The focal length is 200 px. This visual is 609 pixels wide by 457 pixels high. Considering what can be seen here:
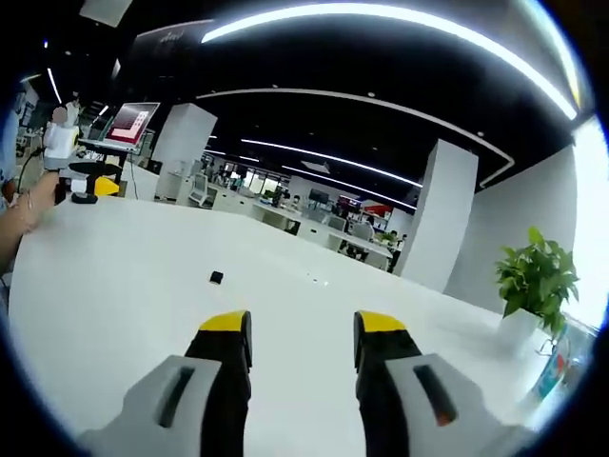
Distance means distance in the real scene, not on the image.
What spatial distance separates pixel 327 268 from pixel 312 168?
369.6 centimetres

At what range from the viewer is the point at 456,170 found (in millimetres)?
1976

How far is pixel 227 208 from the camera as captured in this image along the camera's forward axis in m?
2.79

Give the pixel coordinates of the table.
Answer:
(114, 286)

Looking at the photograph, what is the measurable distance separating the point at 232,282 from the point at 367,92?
2590 mm

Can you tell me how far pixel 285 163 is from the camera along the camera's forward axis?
409.9 cm

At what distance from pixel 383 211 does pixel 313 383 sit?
424.8cm

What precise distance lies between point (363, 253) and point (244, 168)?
3.15 meters

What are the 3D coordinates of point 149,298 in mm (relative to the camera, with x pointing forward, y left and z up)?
(186, 196, -91)

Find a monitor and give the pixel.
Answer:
[128,124]

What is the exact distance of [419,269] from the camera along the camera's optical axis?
2169 millimetres

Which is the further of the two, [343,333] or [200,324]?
[343,333]

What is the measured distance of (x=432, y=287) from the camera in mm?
2079

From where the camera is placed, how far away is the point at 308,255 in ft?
2.50

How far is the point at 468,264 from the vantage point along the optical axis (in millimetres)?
2214

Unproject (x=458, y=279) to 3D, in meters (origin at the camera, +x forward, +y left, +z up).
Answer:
(2.343, -2.368, -0.818)

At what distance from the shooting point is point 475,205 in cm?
249.4

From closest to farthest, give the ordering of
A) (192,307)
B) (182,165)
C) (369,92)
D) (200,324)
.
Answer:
(200,324) < (192,307) < (369,92) < (182,165)

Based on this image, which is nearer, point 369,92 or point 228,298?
point 228,298
